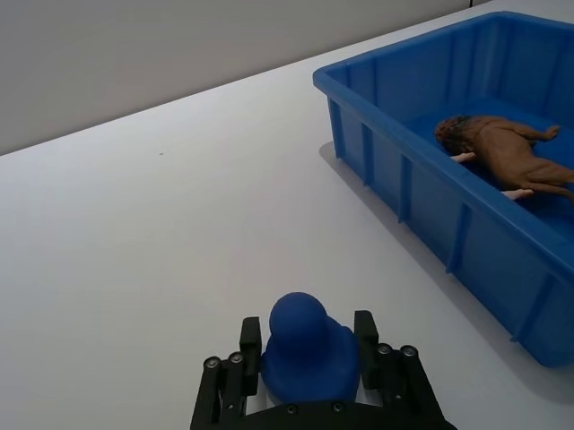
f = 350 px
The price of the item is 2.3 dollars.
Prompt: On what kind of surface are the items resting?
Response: The items are resting on a plain white surface.

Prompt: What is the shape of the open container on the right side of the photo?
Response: The container appears to be rectangular, with raised sides.

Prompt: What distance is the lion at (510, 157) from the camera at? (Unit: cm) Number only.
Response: 21.2

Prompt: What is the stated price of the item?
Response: The stated price of the item is 2.3 dollars.

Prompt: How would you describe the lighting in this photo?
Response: Soft and somewhat dim

